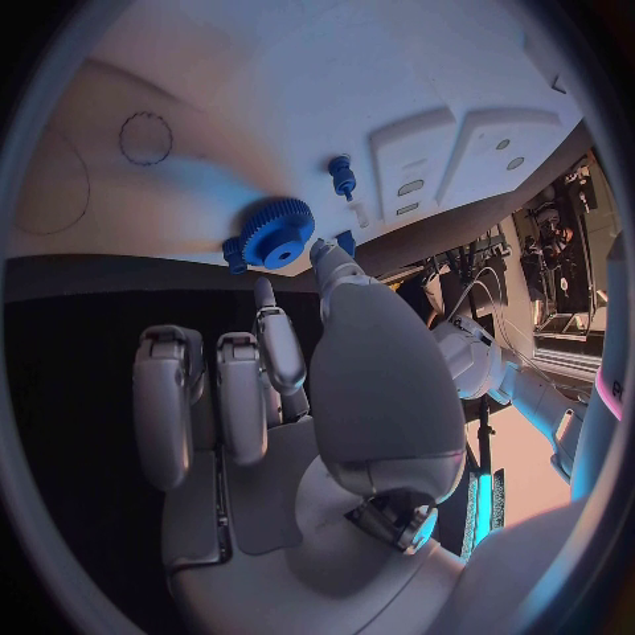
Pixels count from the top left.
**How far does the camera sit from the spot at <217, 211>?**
about 9.9 cm

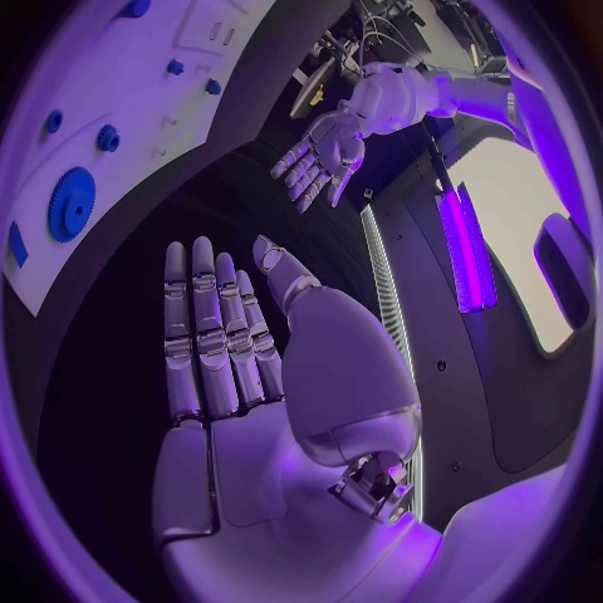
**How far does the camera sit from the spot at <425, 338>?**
about 107.7 cm

